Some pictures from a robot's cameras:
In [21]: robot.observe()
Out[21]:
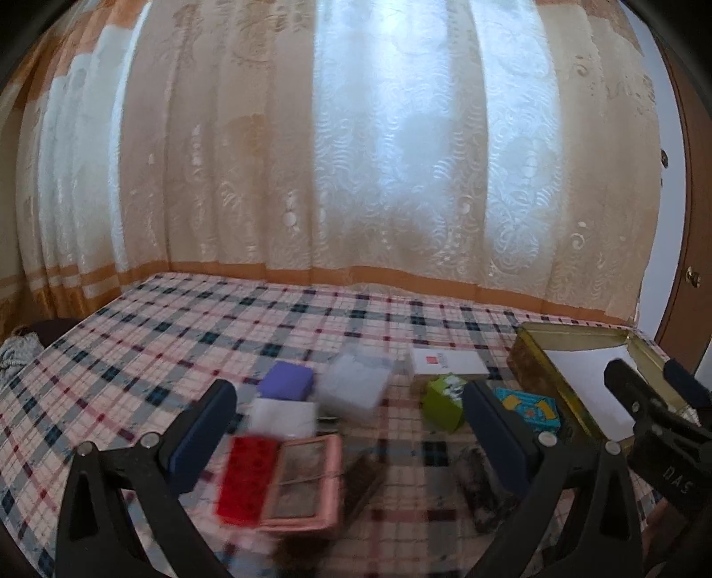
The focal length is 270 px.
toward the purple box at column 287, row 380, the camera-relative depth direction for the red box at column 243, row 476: farther
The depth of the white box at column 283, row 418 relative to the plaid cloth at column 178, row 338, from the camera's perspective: closer.
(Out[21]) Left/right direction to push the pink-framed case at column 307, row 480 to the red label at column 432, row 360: right.
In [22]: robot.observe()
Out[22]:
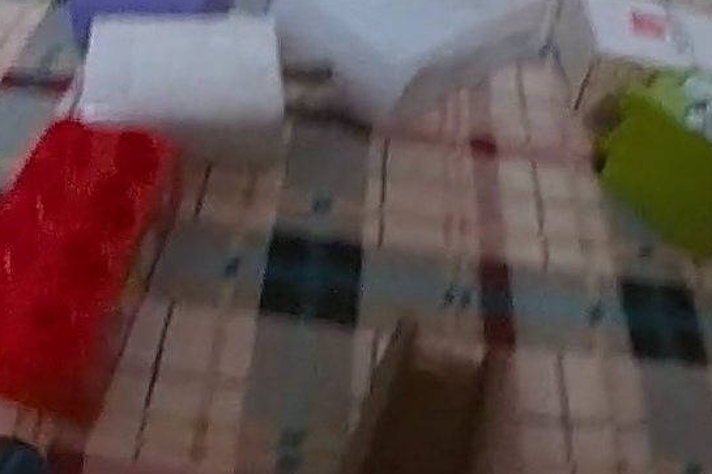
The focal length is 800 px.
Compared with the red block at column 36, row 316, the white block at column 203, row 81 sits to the right in the photo.
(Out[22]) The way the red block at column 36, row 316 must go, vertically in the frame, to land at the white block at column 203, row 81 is up.
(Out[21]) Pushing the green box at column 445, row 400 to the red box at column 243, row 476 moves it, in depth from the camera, closer
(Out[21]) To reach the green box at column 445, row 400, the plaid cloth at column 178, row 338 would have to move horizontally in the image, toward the right.
